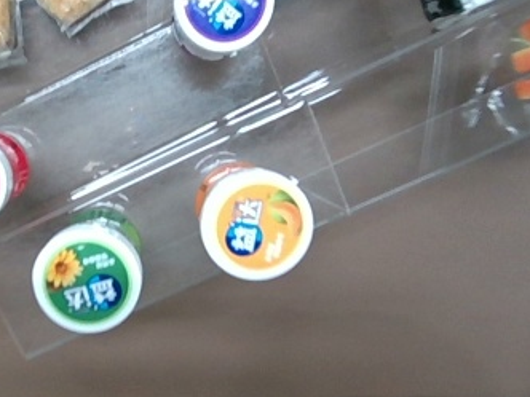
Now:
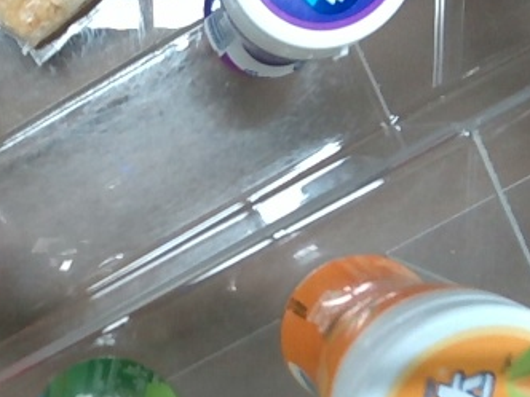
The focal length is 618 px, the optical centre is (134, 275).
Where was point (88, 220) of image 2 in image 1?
[95, 145]
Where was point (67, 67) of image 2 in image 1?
[88, 41]
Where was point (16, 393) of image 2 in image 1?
[49, 230]
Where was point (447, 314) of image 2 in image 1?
[246, 175]
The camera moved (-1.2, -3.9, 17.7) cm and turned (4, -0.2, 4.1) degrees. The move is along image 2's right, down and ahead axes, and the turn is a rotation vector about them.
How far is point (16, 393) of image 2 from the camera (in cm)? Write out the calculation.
Same point in image 1: (49, 230)
Lens distortion: small
Corrected for the turn = (49, 230) rotated by (-4, 0.2, -4.1) degrees = (50, 279)
Disparity in y = 279 - 393 = -114 px
Pixels from centre = 279 - 275 = 4 px
Depth = (focal length · move down - pixels from centre · move ahead) / disparity = (618 · (-3.9) - 4 · 17.7) / (-114) = (-2410.2 - 70.8) / (-114) = -2481 / (-114) = 21.8 cm
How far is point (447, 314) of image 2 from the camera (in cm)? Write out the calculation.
Same point in image 1: (246, 175)
Lens distortion: small
Corrected for the turn = (246, 175) rotated by (-4, 0.2, -4.1) degrees = (241, 211)
Disparity in x = 241 - 447 = -206 px
Pixels from centre = 241 - 134 = 107 px
Depth = (focal length · move right - pixels from centre · move ahead) / disparity = (618 · (-1.2) - 107 · 17.7) / (-206) = (-741.6 - 1893.9) / (-206) = -2635.5 / (-206) = 12.8 cm
